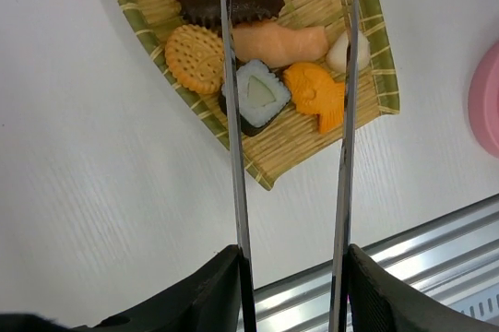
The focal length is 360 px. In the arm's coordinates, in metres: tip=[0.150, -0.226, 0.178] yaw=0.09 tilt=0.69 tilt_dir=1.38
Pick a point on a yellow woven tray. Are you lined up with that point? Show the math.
Yellow woven tray: at (294, 155)
Going straight down, the gripper lands at: (251, 188)
Offset right in the image ≈ 0.033 m
Offset up in the image ≈ 0.029 m
Image right, in the arm's axes = (cos(yaw), sin(yaw)) = (cos(0.09), sin(0.09)) = (0.996, 0.090)
Image up, in the arm's axes = (-sin(yaw), cos(yaw)) = (-0.090, 0.996)
Move = offset right × image right + offset up × image up = 0.033 × (0.996, 0.090) + 0.029 × (-0.090, 0.996) = (0.030, 0.032) m
New position = tip + move = (0.150, -0.226) + (0.030, 0.032) = (0.180, -0.194) m
Length of the move = √(0.030² + 0.032²) = 0.044 m
Lined up (within 0.02 m)? 0.044 ≥ 0.02, so no
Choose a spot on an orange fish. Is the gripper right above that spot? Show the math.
Orange fish: at (314, 93)
Going straight down, the gripper lands at: (251, 188)
Offset right in the image ≈ 0.046 m
Offset up in the image ≈ 0.075 m
Image right, in the arm's axes = (cos(yaw), sin(yaw)) = (cos(0.09), sin(0.09)) = (0.996, 0.090)
Image up, in the arm's axes = (-sin(yaw), cos(yaw)) = (-0.090, 0.996)
Move = offset right × image right + offset up × image up = 0.046 × (0.996, 0.090) + 0.075 × (-0.090, 0.996) = (0.039, 0.079) m
New position = tip + move = (0.150, -0.226) + (0.039, 0.079) = (0.189, -0.147) m
Length of the move = √(0.039² + 0.079²) = 0.088 m
Lined up (within 0.02 m)? 0.088 ≥ 0.02, so no
